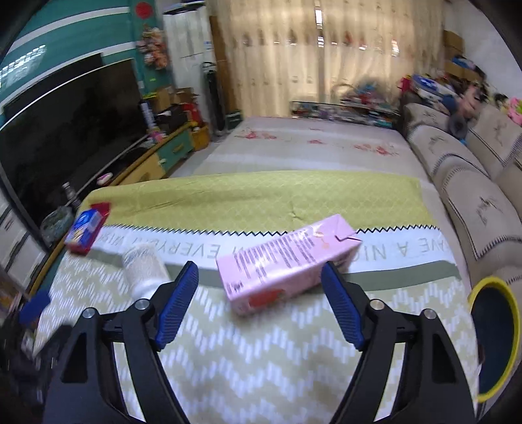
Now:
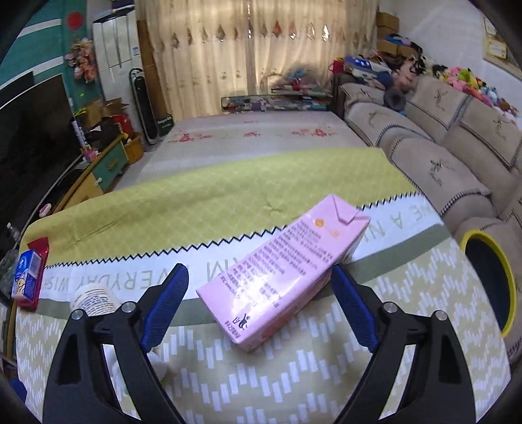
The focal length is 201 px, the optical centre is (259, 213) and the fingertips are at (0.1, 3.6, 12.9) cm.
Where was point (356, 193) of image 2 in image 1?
[370, 216]
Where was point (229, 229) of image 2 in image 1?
[258, 225]
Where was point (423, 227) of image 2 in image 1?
[427, 259]
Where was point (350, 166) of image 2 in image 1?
[374, 191]
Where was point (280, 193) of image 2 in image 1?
[304, 204]
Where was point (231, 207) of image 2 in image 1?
[264, 208]
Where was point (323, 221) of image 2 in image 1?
[322, 234]
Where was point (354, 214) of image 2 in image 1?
[349, 234]
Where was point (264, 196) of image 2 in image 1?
[291, 205]
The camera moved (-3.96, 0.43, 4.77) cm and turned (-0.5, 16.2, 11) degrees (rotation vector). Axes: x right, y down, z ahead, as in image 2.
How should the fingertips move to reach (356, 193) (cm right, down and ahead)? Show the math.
Match in image 1: (370, 216)
Lens distortion: too large to triangulate
Estimated depth ≈ 21.2 cm
Right of the camera ≈ 11.2 cm
Down from the camera ≈ -2.3 cm
Offset = (right, down, depth) - fingertips = (11.2, -2.3, 21.2) - (0.1, 3.6, 12.9) = (11.1, -5.9, 8.3) cm
Would the fingertips close on that exact spot? no
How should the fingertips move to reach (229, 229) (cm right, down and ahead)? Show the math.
Match in image 1: (258, 225)
Lens distortion: small
Corrected for the turn = (258, 225) rotated by (0.5, -16.2, -11) degrees = (202, 229)
Parallax in x = 202 - 229 = -27 px
Pixels from centre = 202 - 259 = -57 px
Depth = (focal length · move right - pixels from centre · move ahead) / parallax = (201 · (-3.96) - (-57) · 4.77) / (-27) = (-795.96 - (-271.89)) / (-27) = -524.07 / (-27) = 19.4 cm
Right of the camera = (x - centre x) · depth / focal length = (229 - 259) · 19.4 / 201 = -2.9 cm
Down from the camera = (y - centre y) · depth / focal length = (229 - 213) · 19.4 / 201 = 1.5 cm
Offset = (right, down, depth) - fingertips = (-2.9, 1.5, 19.4) - (0.1, 3.6, 12.9) = (-3.0, -2.1, 6.5) cm
Would the fingertips close on that exact spot? no
